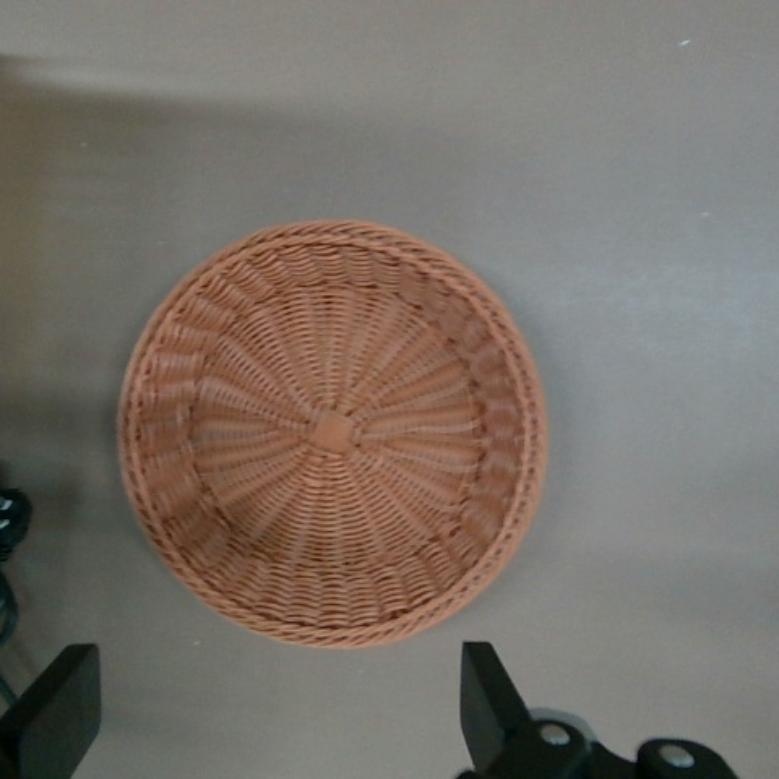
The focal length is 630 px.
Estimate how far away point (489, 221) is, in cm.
45.8
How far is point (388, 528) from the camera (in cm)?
46.8
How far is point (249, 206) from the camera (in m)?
0.470
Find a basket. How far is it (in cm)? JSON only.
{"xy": [331, 422], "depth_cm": 46.4}
